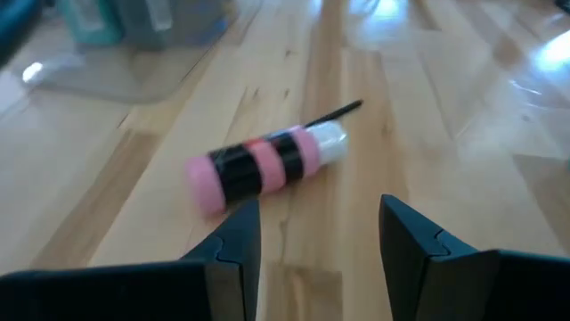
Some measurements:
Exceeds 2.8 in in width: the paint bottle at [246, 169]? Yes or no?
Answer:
no
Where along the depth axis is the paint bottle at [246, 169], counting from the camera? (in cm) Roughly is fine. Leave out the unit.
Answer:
16
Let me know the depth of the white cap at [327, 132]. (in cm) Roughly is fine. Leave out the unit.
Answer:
19
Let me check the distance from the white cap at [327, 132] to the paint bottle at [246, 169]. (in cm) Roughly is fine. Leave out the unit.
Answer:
6
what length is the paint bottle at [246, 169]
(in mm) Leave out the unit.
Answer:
103
